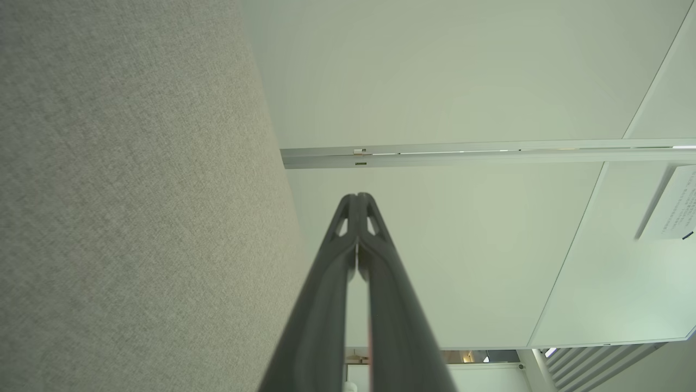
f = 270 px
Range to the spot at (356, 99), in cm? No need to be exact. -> About 69 cm.
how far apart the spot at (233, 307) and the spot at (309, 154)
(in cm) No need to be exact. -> About 57 cm.
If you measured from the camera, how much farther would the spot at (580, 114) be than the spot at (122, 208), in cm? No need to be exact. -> About 50 cm.
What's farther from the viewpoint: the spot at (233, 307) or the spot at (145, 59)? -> The spot at (233, 307).
